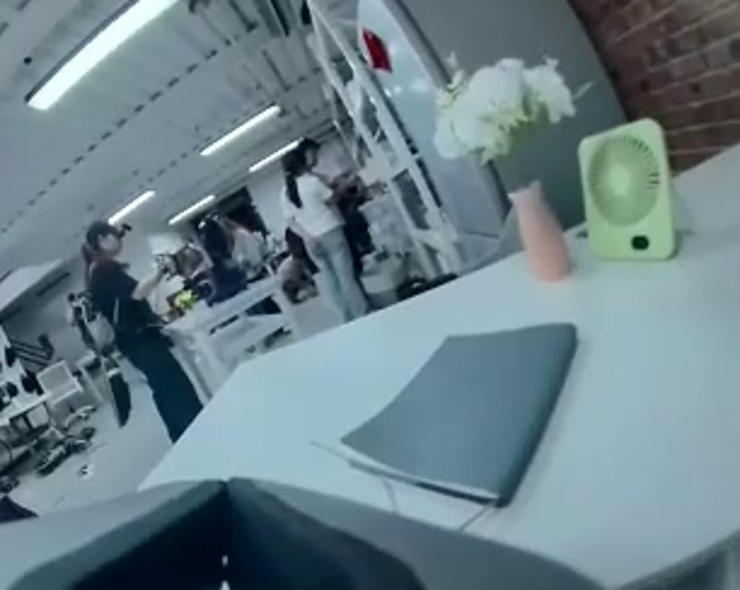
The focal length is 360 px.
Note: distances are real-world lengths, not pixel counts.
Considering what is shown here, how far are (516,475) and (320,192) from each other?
2.752 metres

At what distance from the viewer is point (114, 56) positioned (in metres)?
2.125

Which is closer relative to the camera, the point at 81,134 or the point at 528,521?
the point at 528,521

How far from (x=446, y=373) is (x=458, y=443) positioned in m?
0.125

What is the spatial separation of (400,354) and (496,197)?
0.755 metres

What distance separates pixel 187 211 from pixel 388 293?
292.2cm

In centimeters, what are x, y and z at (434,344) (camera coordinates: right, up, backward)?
(9.0, -6.8, -53.1)

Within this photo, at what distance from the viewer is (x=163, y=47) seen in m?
2.434

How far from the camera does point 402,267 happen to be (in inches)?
119.22

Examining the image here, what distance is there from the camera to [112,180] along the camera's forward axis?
3.526 meters

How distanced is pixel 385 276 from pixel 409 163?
54.59 inches

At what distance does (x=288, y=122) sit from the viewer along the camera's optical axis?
4.589 m

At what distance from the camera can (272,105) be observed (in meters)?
4.294

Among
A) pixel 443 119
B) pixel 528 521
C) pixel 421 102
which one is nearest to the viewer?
pixel 528 521

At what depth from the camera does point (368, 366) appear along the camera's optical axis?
0.551 metres

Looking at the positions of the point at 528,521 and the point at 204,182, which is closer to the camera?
the point at 528,521

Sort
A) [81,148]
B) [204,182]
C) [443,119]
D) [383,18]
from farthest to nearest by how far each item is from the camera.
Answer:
[204,182]
[81,148]
[383,18]
[443,119]

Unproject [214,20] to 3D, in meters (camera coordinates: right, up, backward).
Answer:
(-1.160, 2.436, -2.543)

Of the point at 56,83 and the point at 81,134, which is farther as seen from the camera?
the point at 81,134

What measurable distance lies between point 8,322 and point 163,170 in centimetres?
288.4

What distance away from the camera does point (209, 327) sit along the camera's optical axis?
68.14 inches

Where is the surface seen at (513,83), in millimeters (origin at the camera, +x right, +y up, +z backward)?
(174, 230, -397)

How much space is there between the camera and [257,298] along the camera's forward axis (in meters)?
1.917
